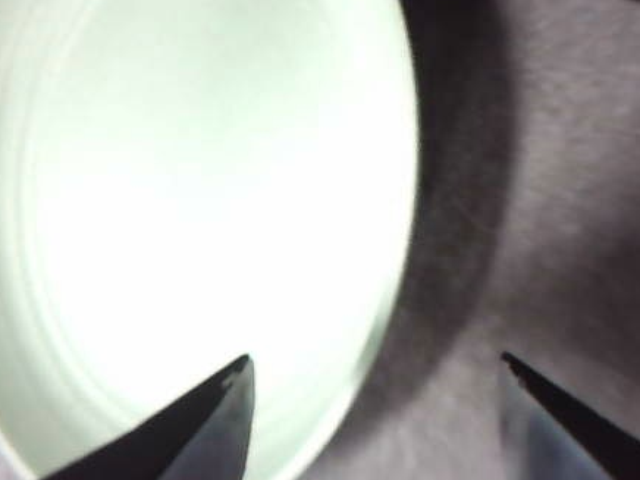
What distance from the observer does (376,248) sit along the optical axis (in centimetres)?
16.8

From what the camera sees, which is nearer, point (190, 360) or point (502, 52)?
point (502, 52)

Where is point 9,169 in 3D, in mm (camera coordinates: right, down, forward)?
(-115, -26, 259)

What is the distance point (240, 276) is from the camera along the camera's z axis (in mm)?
200

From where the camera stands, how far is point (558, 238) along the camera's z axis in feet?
0.47

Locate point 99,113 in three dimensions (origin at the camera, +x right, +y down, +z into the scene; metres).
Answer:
(-0.078, -0.045, 0.243)

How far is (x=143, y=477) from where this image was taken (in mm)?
86

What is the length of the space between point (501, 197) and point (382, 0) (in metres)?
0.05

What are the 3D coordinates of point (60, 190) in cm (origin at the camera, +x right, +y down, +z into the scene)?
(-9.4, -1.8, 25.1)

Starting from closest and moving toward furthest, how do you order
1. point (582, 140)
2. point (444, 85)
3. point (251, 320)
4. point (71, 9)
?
point (582, 140)
point (444, 85)
point (251, 320)
point (71, 9)

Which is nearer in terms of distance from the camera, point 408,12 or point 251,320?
point 408,12

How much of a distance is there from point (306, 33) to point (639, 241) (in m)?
0.11

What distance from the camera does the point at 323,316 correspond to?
180 mm

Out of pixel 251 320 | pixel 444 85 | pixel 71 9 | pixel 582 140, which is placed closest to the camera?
pixel 582 140

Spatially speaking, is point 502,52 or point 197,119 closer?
point 502,52

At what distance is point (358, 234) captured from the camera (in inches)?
6.81

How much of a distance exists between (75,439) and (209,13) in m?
0.14

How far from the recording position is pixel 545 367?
14.5 centimetres

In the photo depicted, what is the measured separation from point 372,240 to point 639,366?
0.228 feet

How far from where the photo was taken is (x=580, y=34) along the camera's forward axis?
143mm

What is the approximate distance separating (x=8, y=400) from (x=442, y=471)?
0.15 meters

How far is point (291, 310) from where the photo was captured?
0.19 metres

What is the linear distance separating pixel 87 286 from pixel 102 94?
6.8 cm
